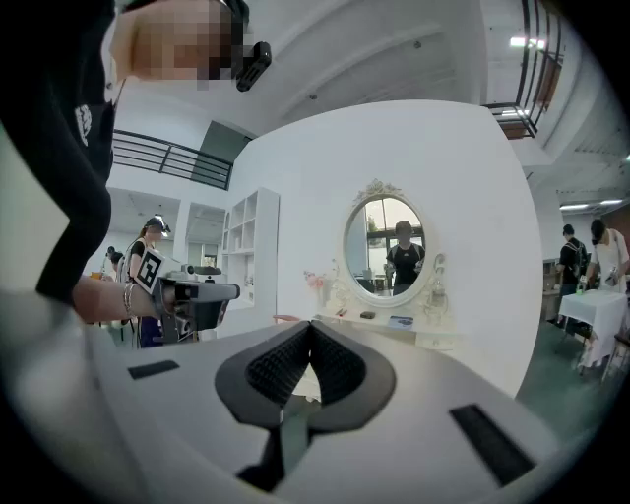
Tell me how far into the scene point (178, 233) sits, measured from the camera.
Roughly 219.3 centimeters.
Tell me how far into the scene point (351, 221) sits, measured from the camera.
Roughly 93.1 centimeters.
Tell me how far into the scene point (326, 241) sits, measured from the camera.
Roughly 108.9 centimeters.
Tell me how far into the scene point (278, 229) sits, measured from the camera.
Roughly 149.9 centimeters.
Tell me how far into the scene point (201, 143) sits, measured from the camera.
Roughly 253.7 centimeters.
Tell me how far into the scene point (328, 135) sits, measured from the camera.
Roughly 115.1 centimeters.
